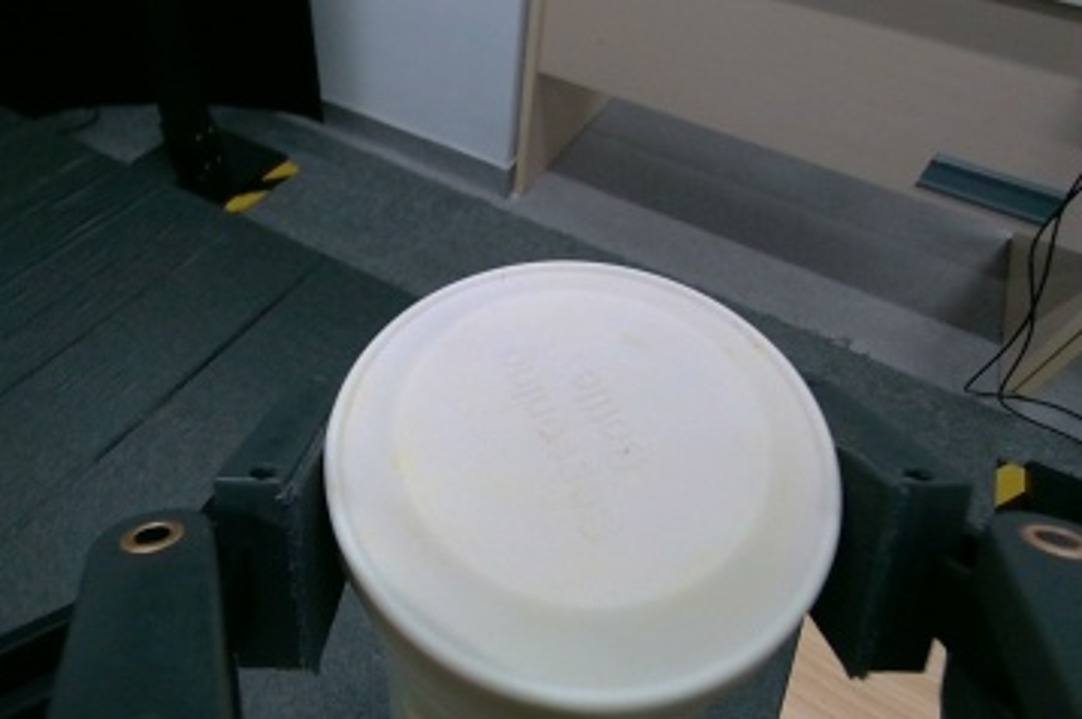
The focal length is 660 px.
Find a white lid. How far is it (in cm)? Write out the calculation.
Pixel: (578, 481)
Opposite edges: (327, 495), (838, 487)
Size in pixels = √((838 - 327)² + (495 - 487)²) = 511 px
Real size ≈ 6.0 cm
Distance from the camera = focal length · real size / size in pixels = 660 · 6.0 / 511 = 7.7 cm
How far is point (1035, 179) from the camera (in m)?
1.210
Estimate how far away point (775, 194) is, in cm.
185.2
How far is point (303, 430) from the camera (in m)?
0.087
